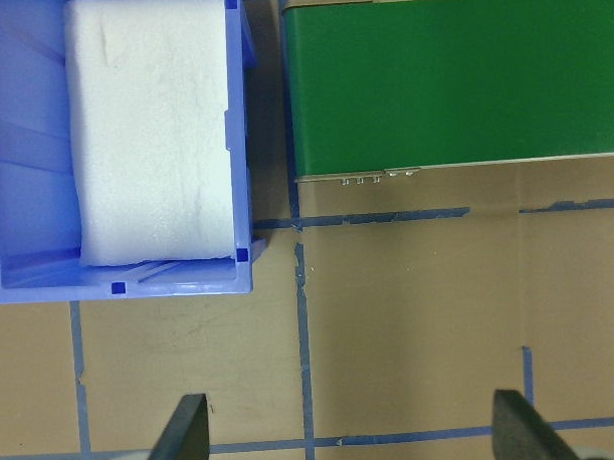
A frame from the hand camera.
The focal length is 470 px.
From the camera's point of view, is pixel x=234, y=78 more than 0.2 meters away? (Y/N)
Y
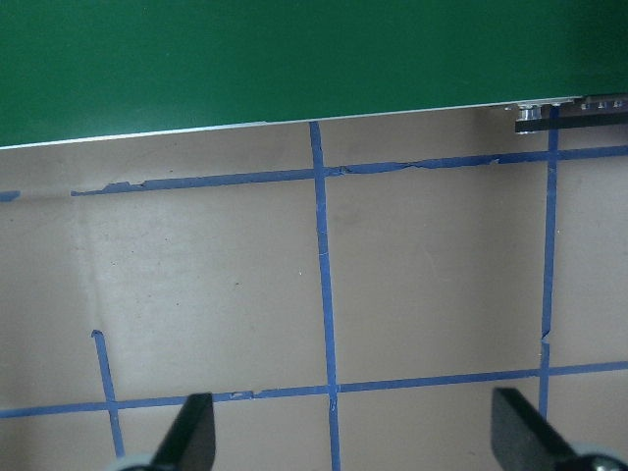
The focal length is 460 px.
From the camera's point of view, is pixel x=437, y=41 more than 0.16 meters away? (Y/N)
Y
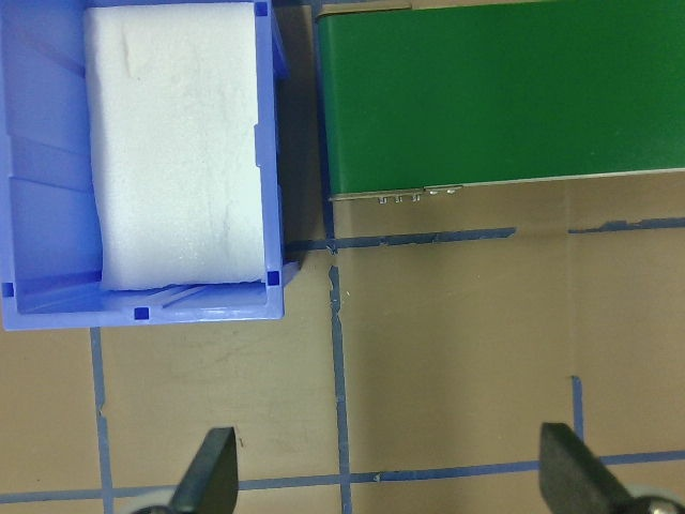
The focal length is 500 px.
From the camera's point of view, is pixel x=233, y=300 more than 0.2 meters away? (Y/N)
Y
